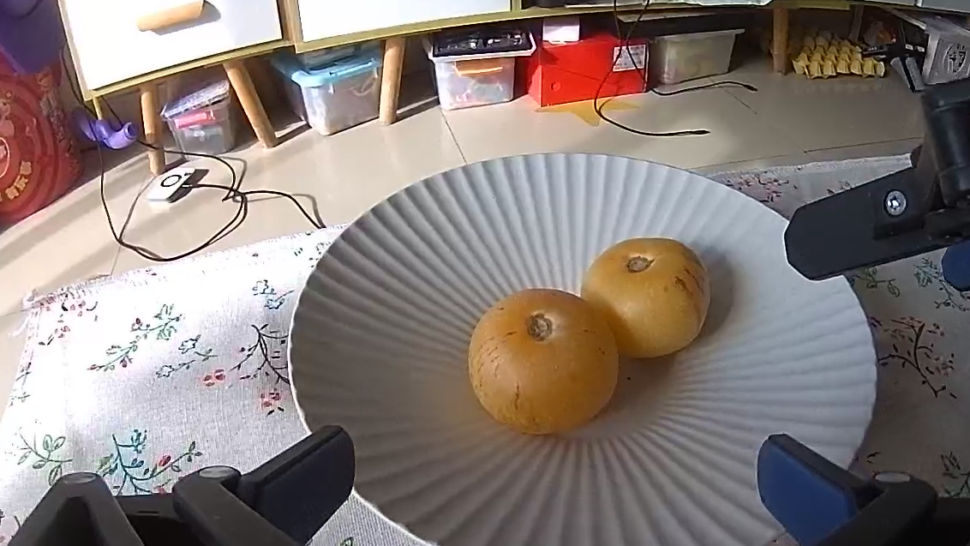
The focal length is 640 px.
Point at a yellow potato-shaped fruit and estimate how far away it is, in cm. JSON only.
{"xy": [649, 285], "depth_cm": 21.9}
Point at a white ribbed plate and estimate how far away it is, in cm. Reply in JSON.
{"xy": [649, 494], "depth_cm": 18.2}
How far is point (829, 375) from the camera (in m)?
0.20
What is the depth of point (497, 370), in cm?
19.6
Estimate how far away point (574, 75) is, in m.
1.11
